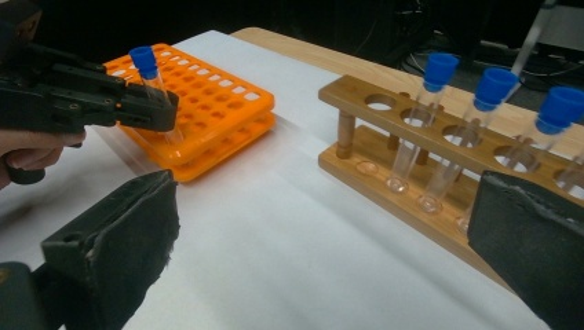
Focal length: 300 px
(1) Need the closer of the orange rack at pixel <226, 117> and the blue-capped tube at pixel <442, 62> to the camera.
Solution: blue-capped tube
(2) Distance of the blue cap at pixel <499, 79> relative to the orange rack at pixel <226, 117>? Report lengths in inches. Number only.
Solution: 8
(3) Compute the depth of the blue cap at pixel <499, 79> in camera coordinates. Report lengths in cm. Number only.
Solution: 16
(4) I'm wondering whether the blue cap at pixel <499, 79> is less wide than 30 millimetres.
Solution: Yes.
